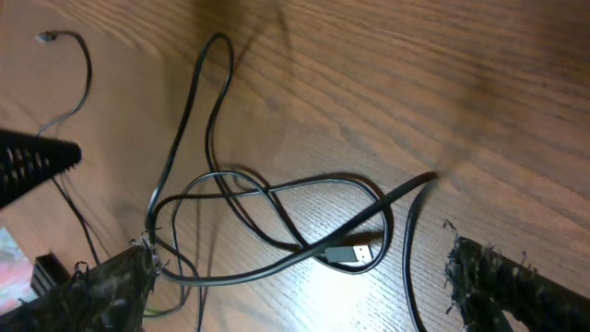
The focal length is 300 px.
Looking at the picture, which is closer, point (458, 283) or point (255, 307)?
point (458, 283)

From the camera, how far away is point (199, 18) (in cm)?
32.7

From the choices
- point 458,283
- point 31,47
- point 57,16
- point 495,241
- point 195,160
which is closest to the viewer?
point 458,283

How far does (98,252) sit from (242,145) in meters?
0.316

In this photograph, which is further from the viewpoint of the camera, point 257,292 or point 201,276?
point 201,276

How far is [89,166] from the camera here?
44.5 cm

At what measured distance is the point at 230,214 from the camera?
0.314 meters

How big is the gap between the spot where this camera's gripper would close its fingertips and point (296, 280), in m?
0.196

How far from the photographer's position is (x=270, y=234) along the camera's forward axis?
0.290 m

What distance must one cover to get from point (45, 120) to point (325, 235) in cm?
53.5

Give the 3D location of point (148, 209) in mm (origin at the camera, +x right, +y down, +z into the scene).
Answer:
(-182, 57, 378)

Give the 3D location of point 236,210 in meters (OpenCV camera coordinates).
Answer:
(-0.057, 0.047, 0.307)

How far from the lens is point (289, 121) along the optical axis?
276mm

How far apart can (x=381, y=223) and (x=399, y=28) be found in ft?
0.497

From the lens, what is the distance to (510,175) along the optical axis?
0.641 feet

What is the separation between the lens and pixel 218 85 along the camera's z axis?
31.7cm

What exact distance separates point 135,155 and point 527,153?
41.0cm

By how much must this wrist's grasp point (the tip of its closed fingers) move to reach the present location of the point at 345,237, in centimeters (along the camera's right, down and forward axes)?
(4.5, 2.7, 15.8)

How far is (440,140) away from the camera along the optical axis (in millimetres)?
215

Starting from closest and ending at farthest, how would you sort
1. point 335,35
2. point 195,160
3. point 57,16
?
point 335,35, point 195,160, point 57,16

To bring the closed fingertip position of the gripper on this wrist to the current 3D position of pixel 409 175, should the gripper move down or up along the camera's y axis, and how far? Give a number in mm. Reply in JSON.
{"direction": "up", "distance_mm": 26}

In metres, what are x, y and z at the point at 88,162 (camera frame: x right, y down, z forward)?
(-0.308, -0.003, 0.448)

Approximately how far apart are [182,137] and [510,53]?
0.313 m

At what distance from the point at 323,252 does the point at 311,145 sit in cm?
9.5

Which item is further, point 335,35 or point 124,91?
point 124,91

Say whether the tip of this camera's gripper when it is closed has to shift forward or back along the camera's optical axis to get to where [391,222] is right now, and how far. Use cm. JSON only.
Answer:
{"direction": "forward", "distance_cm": 13.9}

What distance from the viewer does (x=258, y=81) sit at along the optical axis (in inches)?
11.46
